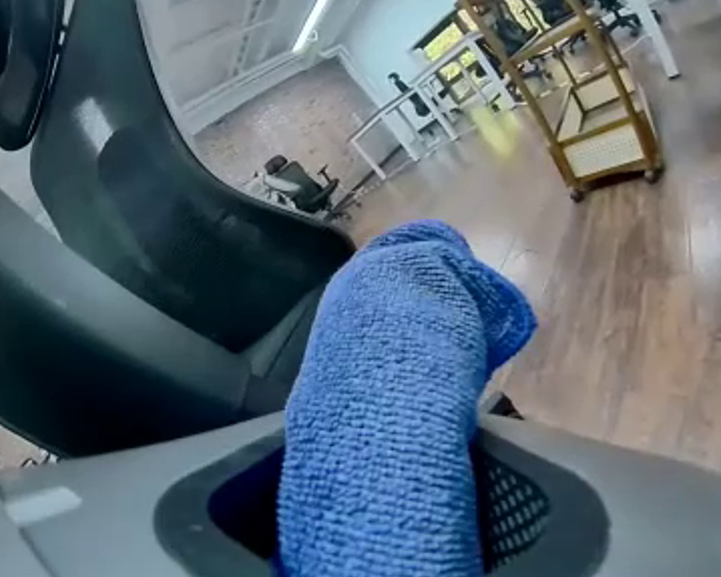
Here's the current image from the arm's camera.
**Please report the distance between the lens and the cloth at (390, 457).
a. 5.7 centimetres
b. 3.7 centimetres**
a.

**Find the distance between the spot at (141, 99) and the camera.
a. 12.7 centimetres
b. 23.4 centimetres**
b.

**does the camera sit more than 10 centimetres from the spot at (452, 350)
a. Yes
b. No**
b.

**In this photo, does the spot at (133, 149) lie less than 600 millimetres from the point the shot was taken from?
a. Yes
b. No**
a.

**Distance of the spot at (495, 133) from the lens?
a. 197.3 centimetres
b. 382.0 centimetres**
a.

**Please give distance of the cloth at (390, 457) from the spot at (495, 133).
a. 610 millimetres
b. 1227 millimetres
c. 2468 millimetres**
c.

